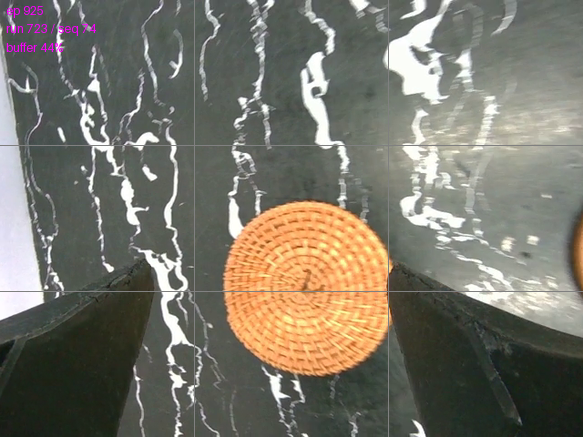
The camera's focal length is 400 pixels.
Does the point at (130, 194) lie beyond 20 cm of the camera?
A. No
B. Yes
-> B
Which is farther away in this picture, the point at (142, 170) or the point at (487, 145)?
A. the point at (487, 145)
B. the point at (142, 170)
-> B
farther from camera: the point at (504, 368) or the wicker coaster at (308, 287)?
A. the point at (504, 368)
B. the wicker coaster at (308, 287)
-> B
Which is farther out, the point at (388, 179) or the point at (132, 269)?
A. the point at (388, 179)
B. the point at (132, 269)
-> A
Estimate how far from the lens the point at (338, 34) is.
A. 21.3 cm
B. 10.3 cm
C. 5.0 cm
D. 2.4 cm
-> A
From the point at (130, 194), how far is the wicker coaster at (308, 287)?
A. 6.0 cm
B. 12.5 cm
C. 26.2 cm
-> B
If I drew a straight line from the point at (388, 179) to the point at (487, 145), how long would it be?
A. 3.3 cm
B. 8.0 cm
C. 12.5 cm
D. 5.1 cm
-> D
